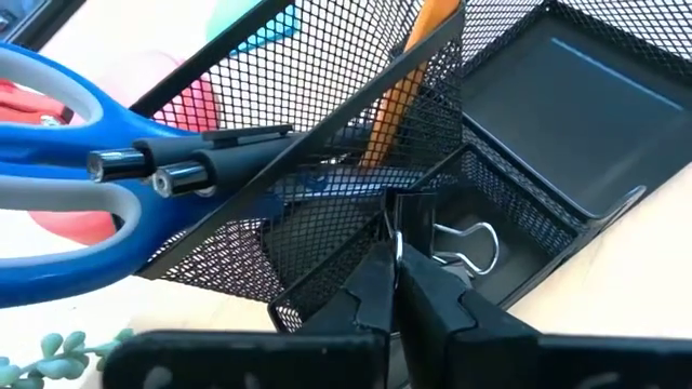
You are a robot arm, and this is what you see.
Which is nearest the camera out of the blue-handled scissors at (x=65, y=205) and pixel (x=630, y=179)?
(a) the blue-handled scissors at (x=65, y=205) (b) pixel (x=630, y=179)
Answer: a
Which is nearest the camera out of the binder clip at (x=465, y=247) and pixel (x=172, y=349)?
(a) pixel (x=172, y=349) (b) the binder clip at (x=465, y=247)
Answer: a
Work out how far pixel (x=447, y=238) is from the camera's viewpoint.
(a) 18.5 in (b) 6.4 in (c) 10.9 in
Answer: b
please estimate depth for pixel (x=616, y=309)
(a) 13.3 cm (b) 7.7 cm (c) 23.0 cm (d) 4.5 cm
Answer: a
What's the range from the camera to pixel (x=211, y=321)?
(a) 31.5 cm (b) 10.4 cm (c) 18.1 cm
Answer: c
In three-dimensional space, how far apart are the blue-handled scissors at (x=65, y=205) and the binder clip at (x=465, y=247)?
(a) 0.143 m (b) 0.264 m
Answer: a
